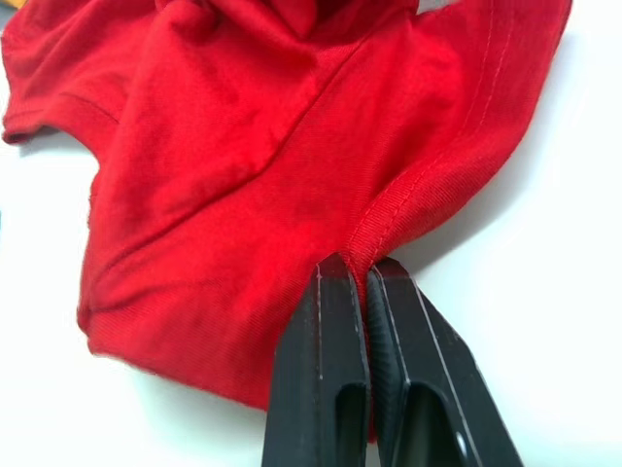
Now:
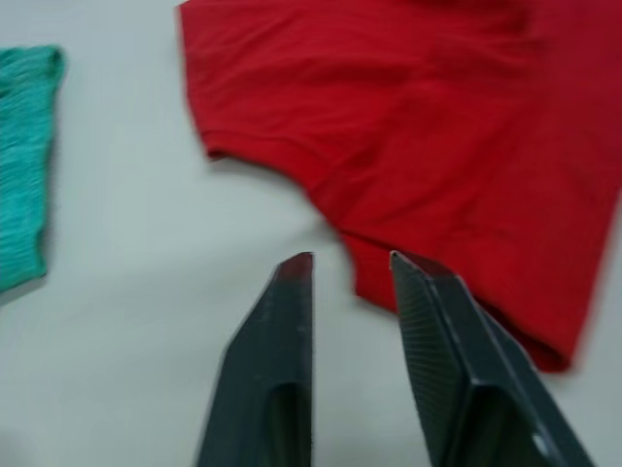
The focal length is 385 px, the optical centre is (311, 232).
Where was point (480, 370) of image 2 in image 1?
on the gripper
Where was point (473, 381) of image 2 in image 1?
on the gripper
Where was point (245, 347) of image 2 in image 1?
on the gripper
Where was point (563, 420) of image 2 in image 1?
on the gripper
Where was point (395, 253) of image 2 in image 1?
on the gripper
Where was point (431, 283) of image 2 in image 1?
on the gripper
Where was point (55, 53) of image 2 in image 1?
out of view
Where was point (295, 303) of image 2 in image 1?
on the gripper
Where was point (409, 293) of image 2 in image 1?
on the gripper
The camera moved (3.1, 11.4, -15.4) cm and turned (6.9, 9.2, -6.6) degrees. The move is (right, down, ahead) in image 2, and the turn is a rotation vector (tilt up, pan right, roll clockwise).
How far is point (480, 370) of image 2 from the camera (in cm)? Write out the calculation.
Match in image 1: it moves with the camera, so can't triangulate
Estimated depth ≈ 5.7 cm
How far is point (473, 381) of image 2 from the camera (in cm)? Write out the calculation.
Match in image 1: it moves with the camera, so can't triangulate
Estimated depth ≈ 5.6 cm
